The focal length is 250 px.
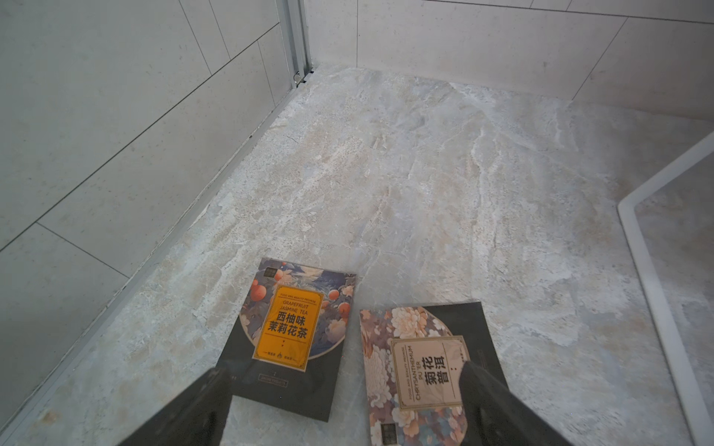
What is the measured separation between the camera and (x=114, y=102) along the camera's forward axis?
0.206 metres

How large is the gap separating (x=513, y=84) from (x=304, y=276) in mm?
375

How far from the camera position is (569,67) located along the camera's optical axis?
0.313m

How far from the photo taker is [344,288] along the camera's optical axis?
0.622 ft

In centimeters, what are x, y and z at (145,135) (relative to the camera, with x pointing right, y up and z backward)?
(-18.9, 8.7, -23.4)

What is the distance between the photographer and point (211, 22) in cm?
25.9

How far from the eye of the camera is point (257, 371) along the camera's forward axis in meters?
0.162

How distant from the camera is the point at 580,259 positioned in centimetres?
19.8

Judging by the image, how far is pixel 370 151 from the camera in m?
0.276

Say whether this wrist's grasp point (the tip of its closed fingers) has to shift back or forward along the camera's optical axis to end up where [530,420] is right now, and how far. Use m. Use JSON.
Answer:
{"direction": "back", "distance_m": 0.032}

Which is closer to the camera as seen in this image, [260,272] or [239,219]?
[260,272]

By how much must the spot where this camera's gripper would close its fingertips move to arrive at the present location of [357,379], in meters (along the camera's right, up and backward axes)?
(0.006, -0.036, -0.064)

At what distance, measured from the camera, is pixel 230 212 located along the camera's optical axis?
241 millimetres

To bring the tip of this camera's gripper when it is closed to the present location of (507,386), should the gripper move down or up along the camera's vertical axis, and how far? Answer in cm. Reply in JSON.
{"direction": "down", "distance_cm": 3.7}

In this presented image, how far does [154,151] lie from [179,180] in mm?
36

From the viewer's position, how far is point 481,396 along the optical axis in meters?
0.078

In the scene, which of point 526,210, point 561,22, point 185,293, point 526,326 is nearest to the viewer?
point 526,326

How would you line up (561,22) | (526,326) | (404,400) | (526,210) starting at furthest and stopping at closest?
(561,22) > (526,210) > (526,326) > (404,400)

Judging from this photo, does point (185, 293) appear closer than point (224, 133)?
Yes

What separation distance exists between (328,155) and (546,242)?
21.7cm

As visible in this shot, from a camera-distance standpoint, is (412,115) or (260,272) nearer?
(260,272)

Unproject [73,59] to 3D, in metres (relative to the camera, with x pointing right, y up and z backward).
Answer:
(-0.193, 0.117, -0.177)

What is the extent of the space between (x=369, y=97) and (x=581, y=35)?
253mm

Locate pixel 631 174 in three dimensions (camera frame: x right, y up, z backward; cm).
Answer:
(27.8, 5.5, -24.4)

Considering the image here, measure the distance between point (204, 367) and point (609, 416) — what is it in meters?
0.250

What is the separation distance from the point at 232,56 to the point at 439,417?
0.379 metres

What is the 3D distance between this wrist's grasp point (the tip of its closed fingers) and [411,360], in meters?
0.083
